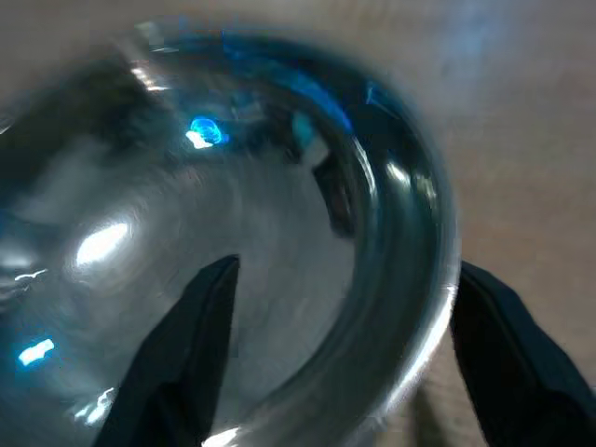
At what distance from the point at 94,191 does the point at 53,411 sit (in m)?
0.088

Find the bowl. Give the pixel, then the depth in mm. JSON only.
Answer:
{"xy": [167, 213], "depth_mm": 167}

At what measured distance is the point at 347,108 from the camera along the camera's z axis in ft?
0.471

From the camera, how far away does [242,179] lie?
0.163 meters

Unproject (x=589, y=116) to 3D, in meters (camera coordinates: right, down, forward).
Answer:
(0.126, -0.044, 0.161)

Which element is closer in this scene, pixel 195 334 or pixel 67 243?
pixel 195 334

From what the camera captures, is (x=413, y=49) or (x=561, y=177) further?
(x=413, y=49)

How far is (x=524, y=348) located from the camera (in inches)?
2.80

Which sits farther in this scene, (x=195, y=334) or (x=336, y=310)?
(x=336, y=310)

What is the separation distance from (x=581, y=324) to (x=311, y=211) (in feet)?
0.319

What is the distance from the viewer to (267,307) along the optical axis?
0.453 ft

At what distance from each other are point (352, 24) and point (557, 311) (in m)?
0.183

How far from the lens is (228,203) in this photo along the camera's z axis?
16.2cm

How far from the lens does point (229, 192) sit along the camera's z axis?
6.43 inches

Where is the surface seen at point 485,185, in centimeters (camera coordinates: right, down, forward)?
(7.7, -1.4, 15.4)

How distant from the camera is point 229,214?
0.524ft

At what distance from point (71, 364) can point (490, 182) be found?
17.6cm

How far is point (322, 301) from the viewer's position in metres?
0.133
